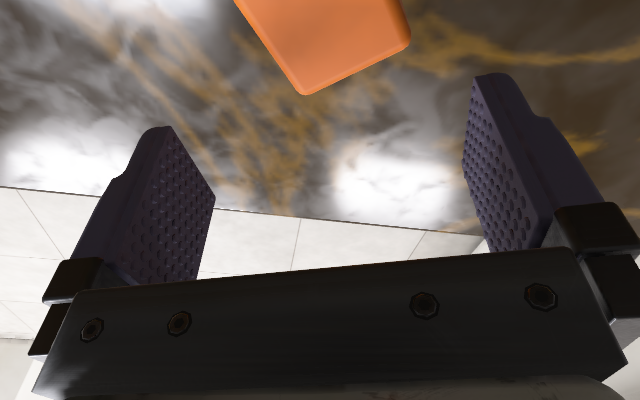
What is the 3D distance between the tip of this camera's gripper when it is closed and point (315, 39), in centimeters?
4.0

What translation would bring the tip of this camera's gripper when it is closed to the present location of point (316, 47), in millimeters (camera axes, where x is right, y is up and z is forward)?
(-3, 37, 8)

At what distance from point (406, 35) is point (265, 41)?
0.051m

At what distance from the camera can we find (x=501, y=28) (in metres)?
0.182

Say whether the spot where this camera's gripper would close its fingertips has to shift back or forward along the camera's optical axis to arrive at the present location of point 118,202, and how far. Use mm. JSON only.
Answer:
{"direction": "back", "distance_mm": 28}

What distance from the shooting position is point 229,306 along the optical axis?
0.223 ft

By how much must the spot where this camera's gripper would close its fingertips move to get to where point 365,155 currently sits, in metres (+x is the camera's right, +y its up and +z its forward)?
(0.029, 0.011, 0.117)

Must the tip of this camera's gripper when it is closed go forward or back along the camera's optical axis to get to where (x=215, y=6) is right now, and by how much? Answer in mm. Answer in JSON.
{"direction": "forward", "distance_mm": 45}

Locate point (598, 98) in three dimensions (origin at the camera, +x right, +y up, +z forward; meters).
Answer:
(0.158, 0.057, 0.212)

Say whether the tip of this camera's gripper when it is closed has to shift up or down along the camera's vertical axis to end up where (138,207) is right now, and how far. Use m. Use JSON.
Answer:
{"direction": "down", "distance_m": 0.021}

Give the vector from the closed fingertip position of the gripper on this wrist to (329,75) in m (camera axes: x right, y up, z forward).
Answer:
(0.002, 0.030, 0.016)

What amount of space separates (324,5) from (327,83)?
30 millimetres

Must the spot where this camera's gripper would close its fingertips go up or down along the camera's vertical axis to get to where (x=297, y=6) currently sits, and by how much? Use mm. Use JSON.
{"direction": "up", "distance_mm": 47}

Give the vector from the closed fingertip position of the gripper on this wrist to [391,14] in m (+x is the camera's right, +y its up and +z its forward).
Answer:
(0.023, 0.045, -0.001)

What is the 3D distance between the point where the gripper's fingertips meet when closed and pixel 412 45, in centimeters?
9.5

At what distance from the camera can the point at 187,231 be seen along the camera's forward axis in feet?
0.412

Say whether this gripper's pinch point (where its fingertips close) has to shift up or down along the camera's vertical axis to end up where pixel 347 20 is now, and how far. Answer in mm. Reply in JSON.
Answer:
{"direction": "up", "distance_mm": 44}

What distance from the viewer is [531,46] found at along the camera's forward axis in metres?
0.189

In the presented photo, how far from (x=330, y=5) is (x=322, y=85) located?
0.031 m

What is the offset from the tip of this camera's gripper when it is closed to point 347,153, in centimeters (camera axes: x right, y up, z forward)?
(1.7, 1.2, 11.6)
